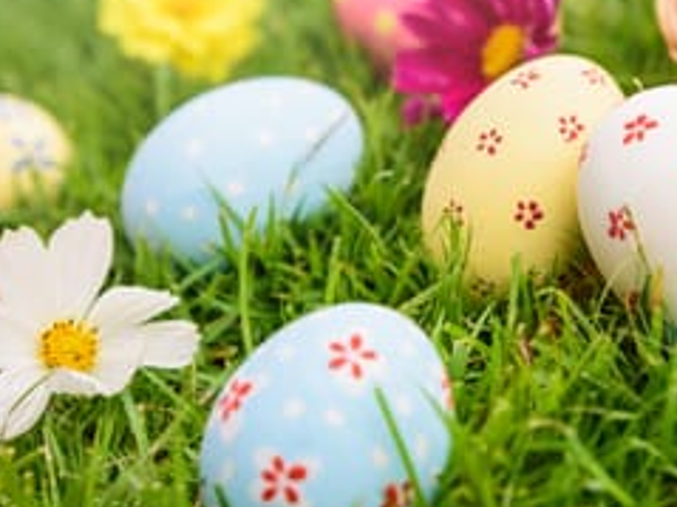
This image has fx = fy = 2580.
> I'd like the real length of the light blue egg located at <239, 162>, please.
around 52 millimetres
